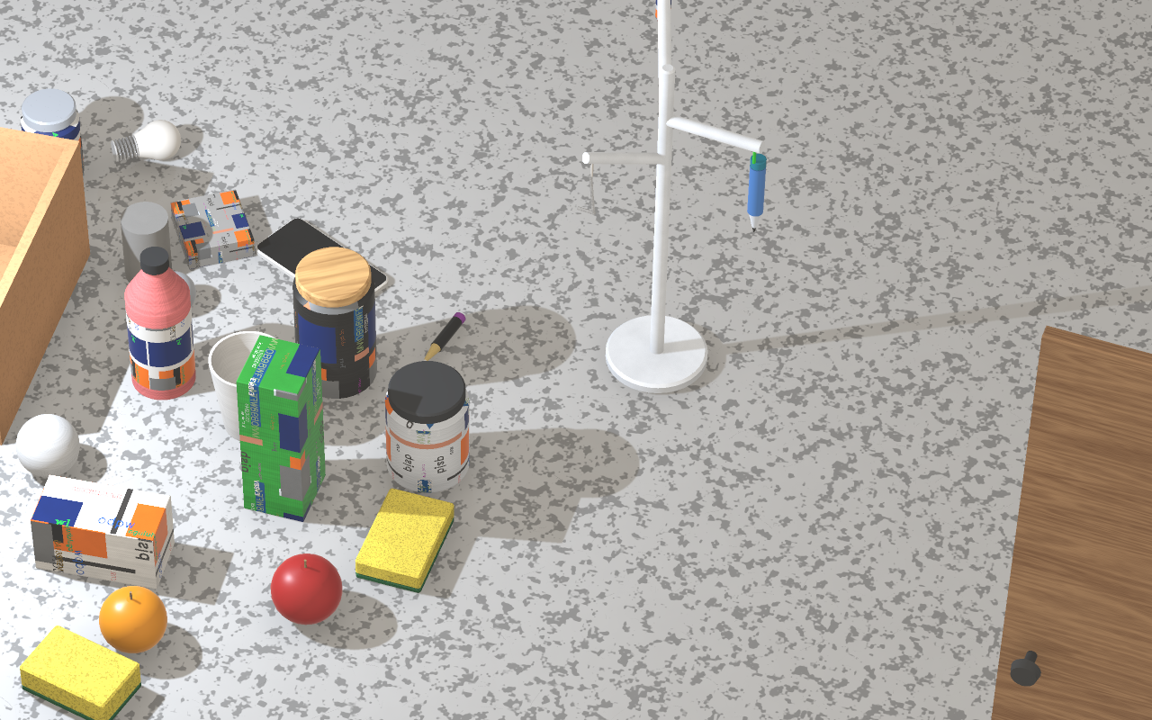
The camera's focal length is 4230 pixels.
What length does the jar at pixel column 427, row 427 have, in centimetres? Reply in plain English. Best guess, 14 cm.
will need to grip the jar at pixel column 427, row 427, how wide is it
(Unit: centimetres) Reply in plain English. I'd say 9 cm.
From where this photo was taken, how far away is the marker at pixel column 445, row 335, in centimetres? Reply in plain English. Roughly 458 cm.
